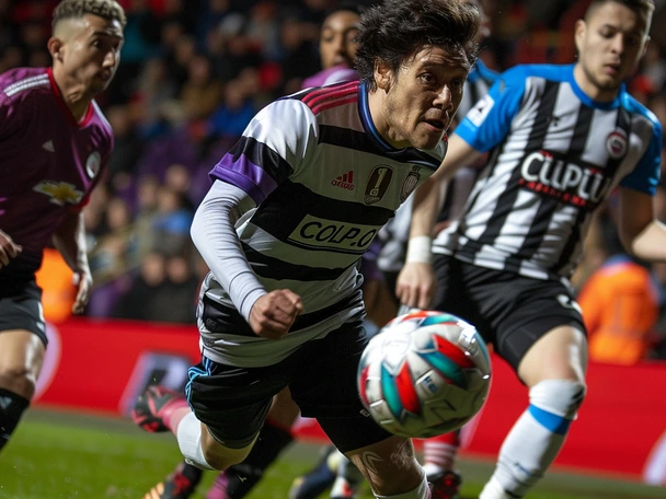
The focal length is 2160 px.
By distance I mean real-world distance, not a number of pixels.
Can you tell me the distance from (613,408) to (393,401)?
32.5 feet

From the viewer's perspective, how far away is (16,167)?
986 centimetres

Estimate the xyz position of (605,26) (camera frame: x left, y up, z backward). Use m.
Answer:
(-1.23, 1.01, -9.76)

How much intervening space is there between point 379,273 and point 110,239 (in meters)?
14.5

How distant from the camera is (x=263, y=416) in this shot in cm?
832

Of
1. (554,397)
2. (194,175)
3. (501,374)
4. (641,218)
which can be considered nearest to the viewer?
(554,397)

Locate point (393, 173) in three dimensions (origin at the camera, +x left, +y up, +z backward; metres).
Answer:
(-0.21, 0.26, -7.43)

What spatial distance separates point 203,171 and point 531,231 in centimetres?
1558

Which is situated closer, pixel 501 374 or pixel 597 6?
pixel 597 6

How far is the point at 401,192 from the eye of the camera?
761 centimetres

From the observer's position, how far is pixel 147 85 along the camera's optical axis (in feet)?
96.2

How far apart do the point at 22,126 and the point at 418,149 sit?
9.65 ft

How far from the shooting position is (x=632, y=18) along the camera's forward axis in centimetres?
973

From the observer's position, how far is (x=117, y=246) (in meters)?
26.1

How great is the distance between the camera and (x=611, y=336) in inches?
734

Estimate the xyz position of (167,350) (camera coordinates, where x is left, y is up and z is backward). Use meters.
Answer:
(1.49, -0.91, -19.40)

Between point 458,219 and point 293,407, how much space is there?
1355 mm

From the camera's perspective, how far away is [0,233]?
882 cm

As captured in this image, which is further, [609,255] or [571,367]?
[609,255]

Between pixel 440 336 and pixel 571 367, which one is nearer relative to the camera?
pixel 440 336

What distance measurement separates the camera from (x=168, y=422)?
937 centimetres

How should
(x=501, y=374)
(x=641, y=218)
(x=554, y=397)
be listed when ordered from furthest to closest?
(x=501, y=374) > (x=641, y=218) > (x=554, y=397)

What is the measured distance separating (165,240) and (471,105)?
1209 cm
